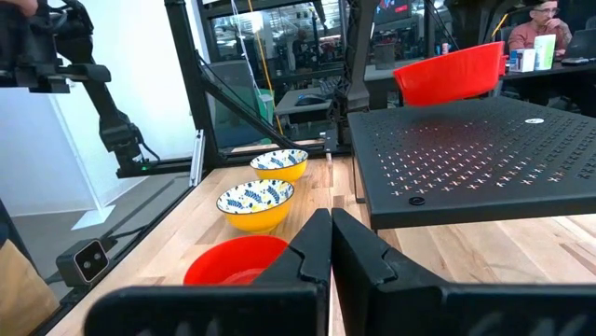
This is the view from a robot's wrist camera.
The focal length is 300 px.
- the red mini bowl seen at x=230, y=265 position wrt fingertips: Left by 10 cm, down by 19 cm, forward by 21 cm.
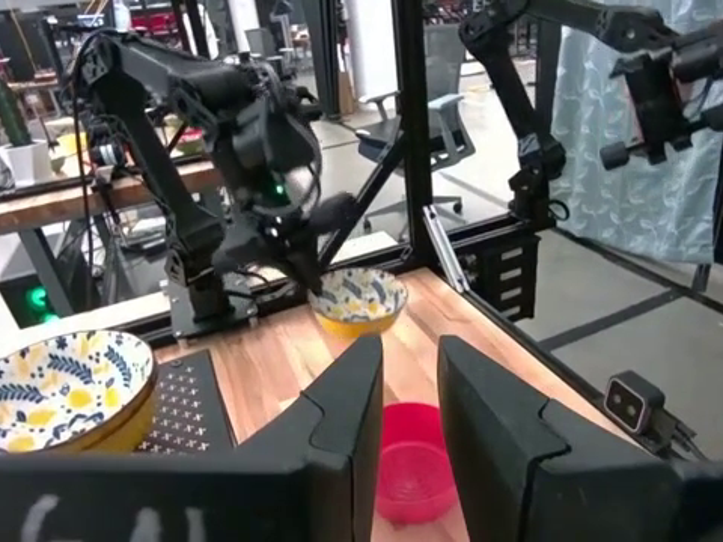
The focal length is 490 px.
- the patterned bowl seen at x=61, y=398 position wrt fingertips: Left by 23 cm, down by 14 cm, forward by 19 cm.
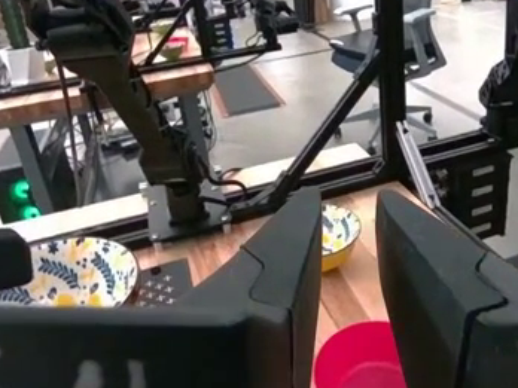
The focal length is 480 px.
- the patterned bowl seen at x=82, y=266 position wrt fingertips: Left by 19 cm, down by 17 cm, forward by 21 cm.
